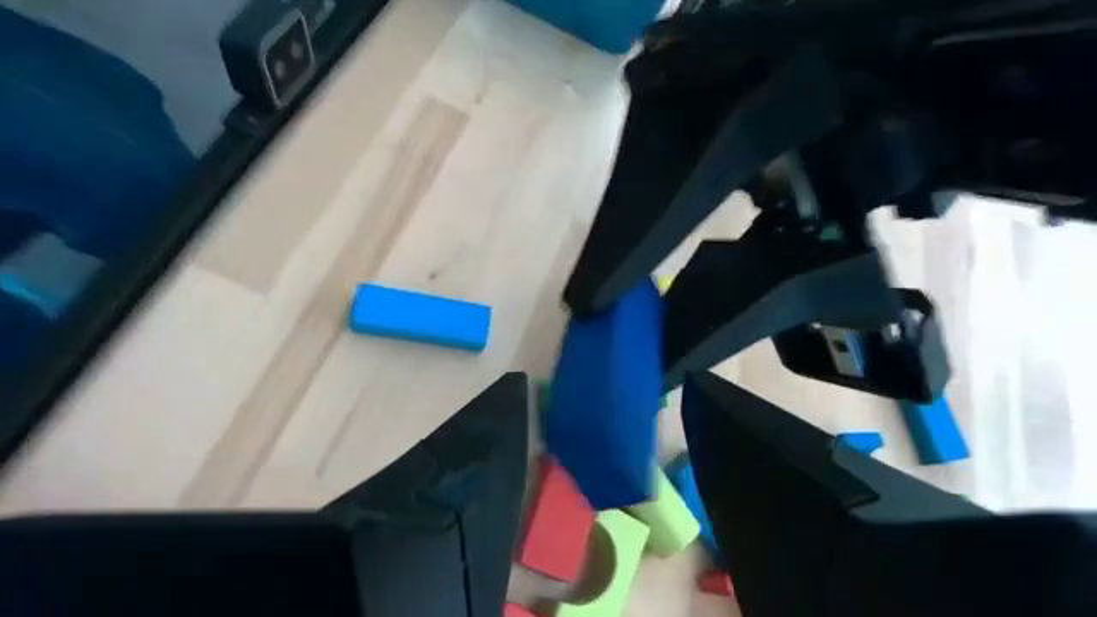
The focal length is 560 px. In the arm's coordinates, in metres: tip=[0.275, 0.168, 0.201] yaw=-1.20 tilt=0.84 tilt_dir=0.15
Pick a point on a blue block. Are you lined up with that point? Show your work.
Blue block: pixel (398, 314)
Where the gripper would land if lowered straight down: (600, 401)
Offset right in the image ≈ -0.049 m
Offset up in the image ≈ 0.098 m
Image right, in the arm's axes = (cos(yaw), sin(yaw)) = (cos(-1.20), sin(-1.20)) = (0.362, -0.932)
Image up, in the arm's axes = (-sin(yaw), cos(yaw)) = (0.932, 0.362)
Move = offset right × image right + offset up × image up = -0.049 × (0.362, -0.932) + 0.098 × (0.932, 0.362) = (0.074, 0.081) m
Target = tip + move = (0.275, 0.168) + (0.074, 0.081) = (0.349, 0.249) m
Distance to move = √(0.074² + 0.081²) = 0.110 m
Lined up (within 0.02 m)? 0.110 ≥ 0.02, so no
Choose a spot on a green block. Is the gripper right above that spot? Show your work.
Green block: pixel (664, 513)
Where the gripper would land if lowered straight down: (600, 401)
Offset right in the image ≈ 0.098 m
Offset up in the image ≈ 0.001 m
Image right, in the arm's axes = (cos(yaw), sin(yaw)) = (cos(-1.20), sin(-1.20)) = (0.362, -0.932)
Image up, in the arm's axes = (-sin(yaw), cos(yaw)) = (0.932, 0.362)
Move = offset right × image right + offset up × image up = 0.098 × (0.362, -0.932) + 0.001 × (0.932, 0.362) = (0.036, -0.091) m
Target = tip + move = (0.275, 0.168) + (0.036, -0.091) = (0.311, 0.077) m
Distance to move = √(0.036² + (-0.091)²) = 0.098 m
Lined up (within 0.02 m)? 0.098 ≥ 0.02, so no
